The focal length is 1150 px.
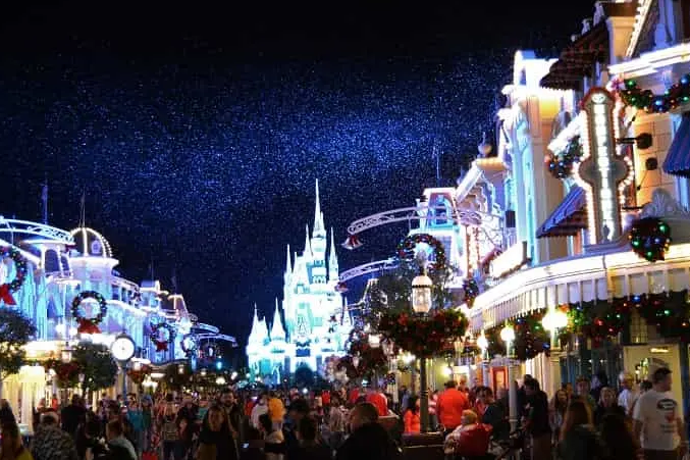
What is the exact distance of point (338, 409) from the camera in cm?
3029

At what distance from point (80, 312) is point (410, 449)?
47.0 metres

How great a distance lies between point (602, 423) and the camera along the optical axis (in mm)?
10752

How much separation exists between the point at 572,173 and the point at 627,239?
2.66 metres

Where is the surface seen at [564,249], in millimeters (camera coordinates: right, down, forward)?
(5926, 524, 31114)

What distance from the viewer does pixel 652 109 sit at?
22477mm

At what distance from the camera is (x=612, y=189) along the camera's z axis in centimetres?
2265

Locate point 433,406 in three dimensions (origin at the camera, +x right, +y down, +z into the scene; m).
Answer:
(2.26, 4.49, 29.22)

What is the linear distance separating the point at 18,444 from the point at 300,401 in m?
4.49

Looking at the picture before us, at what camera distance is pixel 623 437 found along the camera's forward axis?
10558mm

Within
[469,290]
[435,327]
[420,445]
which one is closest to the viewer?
[420,445]

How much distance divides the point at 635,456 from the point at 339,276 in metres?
46.4

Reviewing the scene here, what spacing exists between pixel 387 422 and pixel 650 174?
9670 millimetres

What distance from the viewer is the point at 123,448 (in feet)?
40.9

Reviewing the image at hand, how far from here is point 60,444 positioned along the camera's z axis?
12089 millimetres

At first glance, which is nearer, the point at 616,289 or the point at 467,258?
the point at 616,289

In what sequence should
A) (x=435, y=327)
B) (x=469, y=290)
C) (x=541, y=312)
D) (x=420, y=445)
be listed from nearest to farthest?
(x=420, y=445) < (x=435, y=327) < (x=541, y=312) < (x=469, y=290)

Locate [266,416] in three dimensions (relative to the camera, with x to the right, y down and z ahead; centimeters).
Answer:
(-102, 242, 1488)

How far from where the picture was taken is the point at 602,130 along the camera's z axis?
74.8 feet

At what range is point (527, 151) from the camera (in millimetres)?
33314

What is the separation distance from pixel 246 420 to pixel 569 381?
12071 millimetres

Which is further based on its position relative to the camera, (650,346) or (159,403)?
(159,403)

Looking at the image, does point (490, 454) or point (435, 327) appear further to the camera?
point (435, 327)
